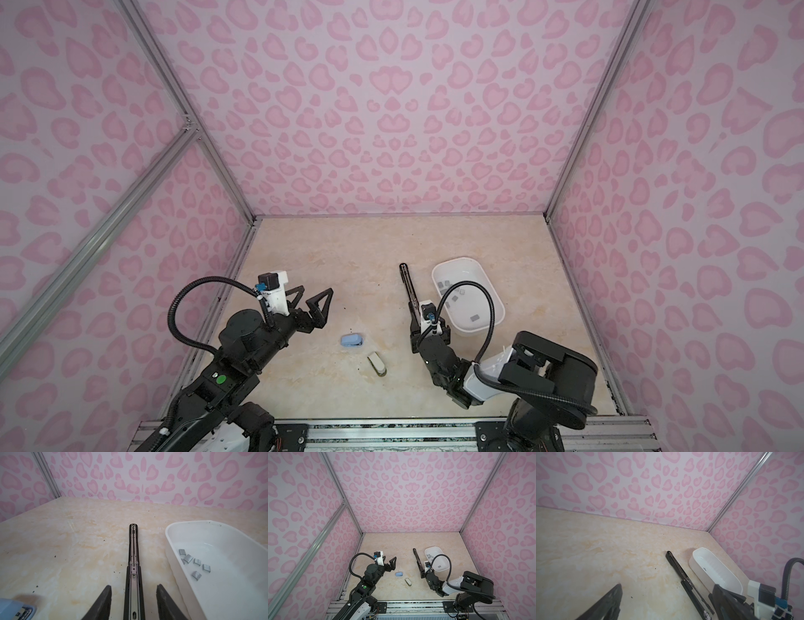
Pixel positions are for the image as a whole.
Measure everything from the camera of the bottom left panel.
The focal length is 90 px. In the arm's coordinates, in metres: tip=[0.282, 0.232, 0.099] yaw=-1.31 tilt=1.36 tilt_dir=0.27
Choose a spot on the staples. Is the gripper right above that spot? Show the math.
Staples: at (197, 561)
Where the gripper would land: (134, 611)
Gap right in the image ≈ 0.149 m
Gap up in the image ≈ 0.095 m
Image right, in the arm's axes = (cos(yaw), sin(yaw)) = (cos(-1.31), sin(-1.31)) = (0.258, -0.966)
Image up, in the arm's axes = (-sin(yaw), cos(yaw)) = (0.966, 0.258)
Move = gap right × image right + gap up × image up = 0.149 × (0.258, -0.966) + 0.095 × (0.966, 0.258) = (0.130, -0.119) m
Target = tip + move = (0.282, 0.232) + (0.130, -0.119) = (0.412, 0.113) m
Distance to move = √(0.130² + (-0.119)²) = 0.176 m
Lined up (within 0.02 m)? 0.176 ≥ 0.02, so no
